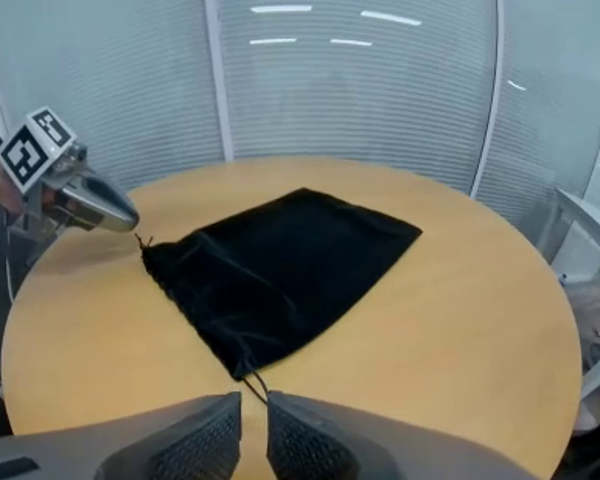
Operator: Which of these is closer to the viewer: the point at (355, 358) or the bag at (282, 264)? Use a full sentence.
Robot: Comparing how far the point at (355, 358) and the bag at (282, 264) are from the camera, the nearer is the point at (355, 358).
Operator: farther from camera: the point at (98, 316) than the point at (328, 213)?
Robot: nope
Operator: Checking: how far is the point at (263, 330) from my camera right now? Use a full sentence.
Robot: Relative to the camera, the point at (263, 330) sits at a depth of 18cm.
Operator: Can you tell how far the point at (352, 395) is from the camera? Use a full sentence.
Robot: The picture puts the point at (352, 395) at a depth of 15cm.
